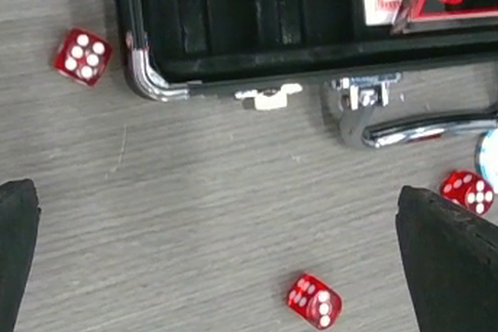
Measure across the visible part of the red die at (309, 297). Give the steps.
Actual size ≈ 2.3 cm
Endpoints: (293, 285), (336, 317)
Size in the image = √((336 − 293)² + (317 − 285)²) = 54 px
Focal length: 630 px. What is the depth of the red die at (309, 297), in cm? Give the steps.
Distance from the camera = focal length × actual size ÷ size in the image = 630 × 2.3 ÷ 54 = 26.8 cm
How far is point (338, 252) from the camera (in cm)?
29.5
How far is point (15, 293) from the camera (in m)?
0.13
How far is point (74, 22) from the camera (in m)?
0.25
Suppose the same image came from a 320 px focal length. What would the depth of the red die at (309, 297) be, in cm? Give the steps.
Distance from the camera = focal length × actual size ÷ size in the image = 320 × 2.3 ÷ 54 = 13.6 cm
